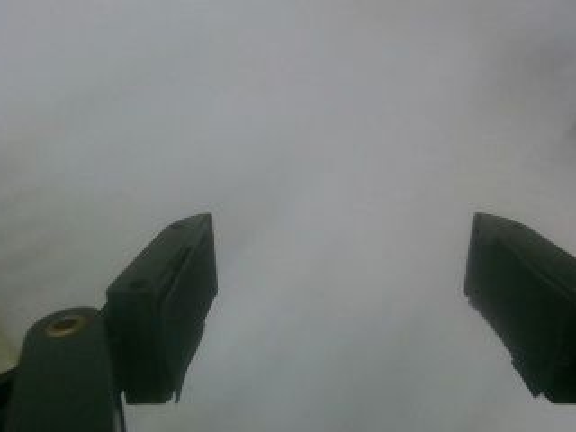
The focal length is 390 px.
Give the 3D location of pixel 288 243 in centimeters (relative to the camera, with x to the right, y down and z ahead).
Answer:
(0.1, 1.5, 21.5)

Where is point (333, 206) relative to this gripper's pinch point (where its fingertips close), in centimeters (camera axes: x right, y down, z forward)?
(1.3, -1.3, 11.6)

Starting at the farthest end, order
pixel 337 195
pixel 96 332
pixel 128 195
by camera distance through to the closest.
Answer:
pixel 337 195 > pixel 128 195 > pixel 96 332

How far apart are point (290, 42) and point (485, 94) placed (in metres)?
0.15

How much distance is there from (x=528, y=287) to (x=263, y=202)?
0.16m

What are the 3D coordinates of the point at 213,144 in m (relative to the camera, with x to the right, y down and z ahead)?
(-0.044, -0.042, 0.232)

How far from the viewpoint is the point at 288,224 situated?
8.65 inches

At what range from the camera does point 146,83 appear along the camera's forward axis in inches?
9.46

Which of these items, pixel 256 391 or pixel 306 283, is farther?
pixel 306 283

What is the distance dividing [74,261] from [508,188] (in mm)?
262

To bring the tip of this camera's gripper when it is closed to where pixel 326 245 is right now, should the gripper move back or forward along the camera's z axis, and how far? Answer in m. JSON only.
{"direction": "forward", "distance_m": 0.105}

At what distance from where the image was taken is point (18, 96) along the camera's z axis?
0.22 m

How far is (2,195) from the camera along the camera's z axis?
0.20 meters

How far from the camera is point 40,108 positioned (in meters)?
0.22

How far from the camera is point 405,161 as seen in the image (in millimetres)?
250

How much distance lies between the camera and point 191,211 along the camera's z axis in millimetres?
213

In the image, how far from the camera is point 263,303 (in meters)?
0.20

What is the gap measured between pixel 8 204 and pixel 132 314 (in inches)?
6.81

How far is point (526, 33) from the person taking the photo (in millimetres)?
325

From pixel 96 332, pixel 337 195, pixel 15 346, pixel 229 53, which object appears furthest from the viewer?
pixel 229 53

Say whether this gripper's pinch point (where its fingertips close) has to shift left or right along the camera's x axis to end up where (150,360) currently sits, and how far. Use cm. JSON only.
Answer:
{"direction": "left", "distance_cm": 3.9}

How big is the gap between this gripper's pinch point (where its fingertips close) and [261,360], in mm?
102

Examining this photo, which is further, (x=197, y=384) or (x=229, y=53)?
(x=229, y=53)

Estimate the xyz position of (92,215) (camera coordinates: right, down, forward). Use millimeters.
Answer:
(-100, 0, 203)

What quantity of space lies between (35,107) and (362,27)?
225 mm

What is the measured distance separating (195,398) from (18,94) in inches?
7.52

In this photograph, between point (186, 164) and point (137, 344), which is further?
point (186, 164)
